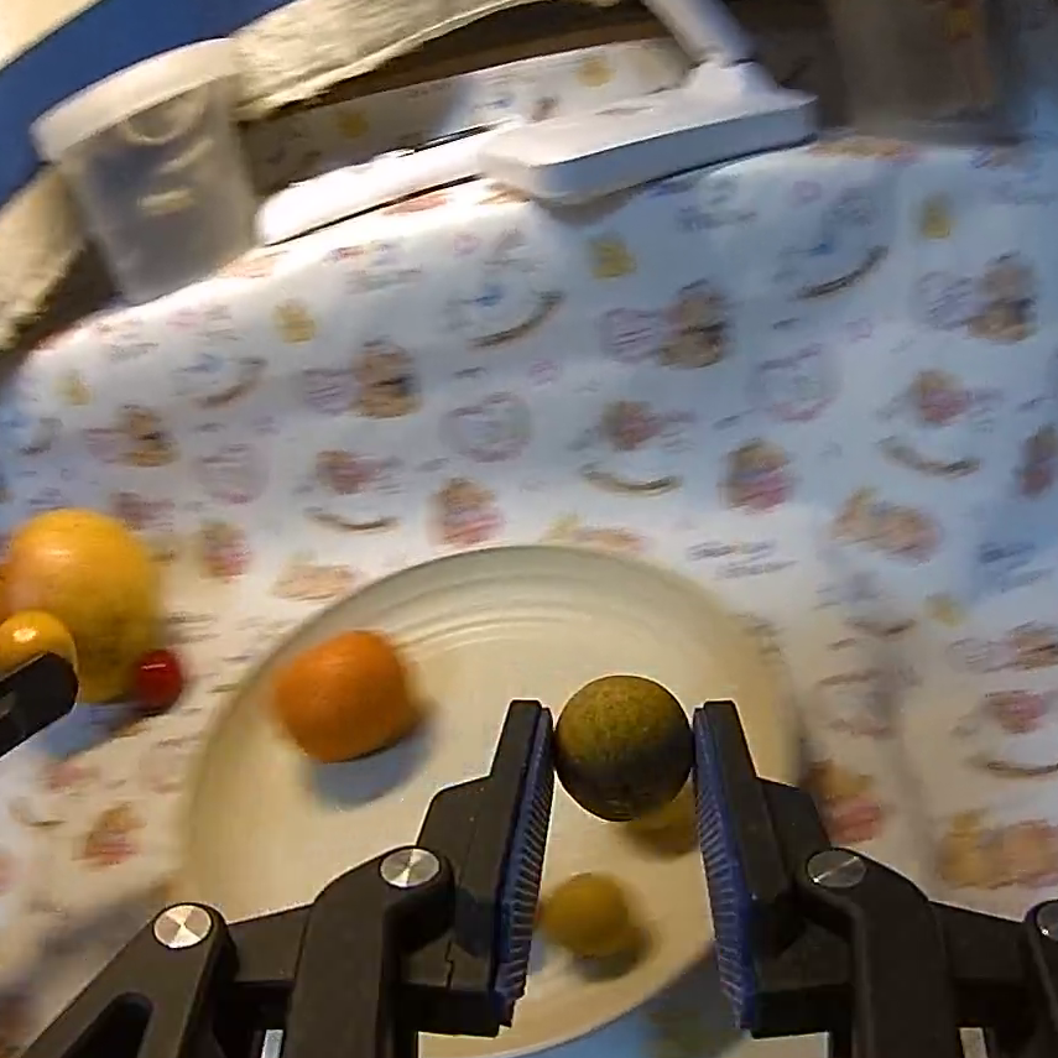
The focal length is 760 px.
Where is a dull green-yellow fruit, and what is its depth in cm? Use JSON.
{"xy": [625, 743], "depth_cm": 11.2}
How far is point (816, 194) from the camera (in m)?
0.267
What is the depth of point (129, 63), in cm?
27.7
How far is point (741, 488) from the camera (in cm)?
33.4
